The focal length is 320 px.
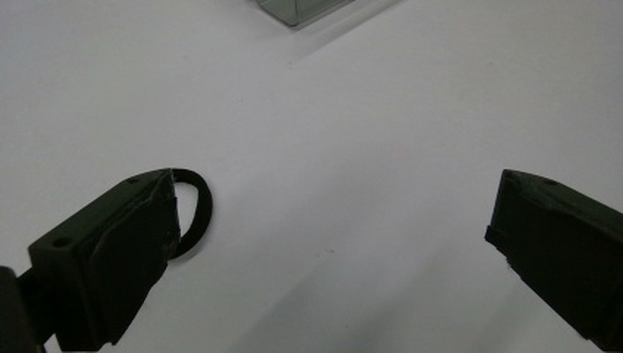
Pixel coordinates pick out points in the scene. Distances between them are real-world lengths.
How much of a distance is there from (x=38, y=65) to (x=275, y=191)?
0.208m

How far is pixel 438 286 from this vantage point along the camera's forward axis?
13.3 centimetres

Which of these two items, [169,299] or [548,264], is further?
[169,299]

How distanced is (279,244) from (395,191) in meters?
0.062

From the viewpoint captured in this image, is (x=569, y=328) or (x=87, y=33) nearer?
(x=569, y=328)

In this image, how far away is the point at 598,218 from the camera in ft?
0.210

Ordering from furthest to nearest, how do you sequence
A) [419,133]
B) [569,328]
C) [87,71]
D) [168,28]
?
[168,28] → [87,71] → [419,133] → [569,328]

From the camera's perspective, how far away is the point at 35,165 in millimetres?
178

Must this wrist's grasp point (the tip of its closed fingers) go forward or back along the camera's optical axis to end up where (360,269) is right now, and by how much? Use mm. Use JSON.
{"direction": "forward", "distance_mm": 25}

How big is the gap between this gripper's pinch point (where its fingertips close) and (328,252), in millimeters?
40

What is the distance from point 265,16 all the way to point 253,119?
10.7 cm

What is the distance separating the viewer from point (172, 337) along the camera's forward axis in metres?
0.127

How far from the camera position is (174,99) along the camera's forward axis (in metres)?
0.201

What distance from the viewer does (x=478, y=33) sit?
222 mm

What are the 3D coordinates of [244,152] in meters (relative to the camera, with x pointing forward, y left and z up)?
(0.175, 0.037, 0.013)

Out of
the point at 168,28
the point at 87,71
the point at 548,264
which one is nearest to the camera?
the point at 548,264

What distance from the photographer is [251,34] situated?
0.766 ft

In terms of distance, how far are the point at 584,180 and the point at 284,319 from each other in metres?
0.158

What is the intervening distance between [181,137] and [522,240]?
0.169m

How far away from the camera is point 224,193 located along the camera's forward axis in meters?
0.162

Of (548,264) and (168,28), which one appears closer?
(548,264)

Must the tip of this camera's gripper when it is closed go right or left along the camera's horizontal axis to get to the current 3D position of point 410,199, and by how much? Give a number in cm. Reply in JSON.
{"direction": "right", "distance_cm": 3.8}

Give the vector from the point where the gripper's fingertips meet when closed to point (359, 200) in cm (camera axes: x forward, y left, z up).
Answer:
(4.3, -1.4, -0.4)

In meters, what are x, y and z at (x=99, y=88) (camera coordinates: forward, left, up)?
(0.210, 0.141, 0.058)

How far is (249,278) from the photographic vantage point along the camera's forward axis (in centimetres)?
13.9

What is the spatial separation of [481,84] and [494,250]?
10.7cm

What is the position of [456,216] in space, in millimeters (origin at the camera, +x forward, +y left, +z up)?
(149, -68, -19)
